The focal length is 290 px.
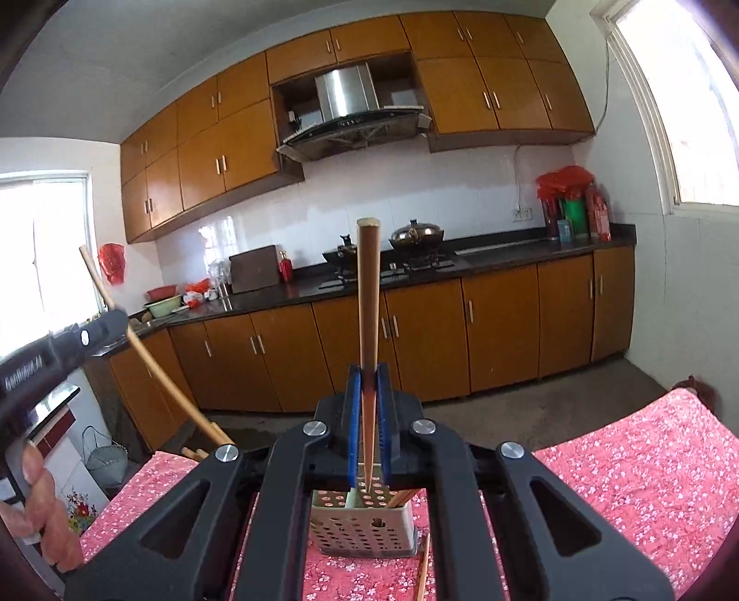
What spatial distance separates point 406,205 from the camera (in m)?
1.803

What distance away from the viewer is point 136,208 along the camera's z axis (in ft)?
5.496

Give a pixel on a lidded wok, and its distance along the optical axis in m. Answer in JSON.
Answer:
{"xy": [415, 236], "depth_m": 1.471}

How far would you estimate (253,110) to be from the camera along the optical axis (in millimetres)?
1402

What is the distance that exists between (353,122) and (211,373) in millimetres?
1773

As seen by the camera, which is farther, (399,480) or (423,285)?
(423,285)

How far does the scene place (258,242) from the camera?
2.004m

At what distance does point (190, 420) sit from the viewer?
5.440 feet

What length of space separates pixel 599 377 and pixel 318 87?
2484mm

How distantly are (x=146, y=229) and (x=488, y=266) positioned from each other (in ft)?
7.946

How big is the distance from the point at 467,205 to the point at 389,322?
0.987 m

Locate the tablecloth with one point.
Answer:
[624, 462]

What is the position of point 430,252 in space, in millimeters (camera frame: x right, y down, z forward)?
(343, -270, 1559)

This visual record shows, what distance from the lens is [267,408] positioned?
1.667 metres

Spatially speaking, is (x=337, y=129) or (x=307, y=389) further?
(x=307, y=389)

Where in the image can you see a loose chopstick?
[424, 568]

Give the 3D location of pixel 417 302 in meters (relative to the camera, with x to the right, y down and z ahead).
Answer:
(0.237, 0.010, 1.371)

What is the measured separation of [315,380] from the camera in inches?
61.21

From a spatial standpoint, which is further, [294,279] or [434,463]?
[294,279]

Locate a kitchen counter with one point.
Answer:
[508, 251]

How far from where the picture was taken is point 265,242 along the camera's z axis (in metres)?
1.994
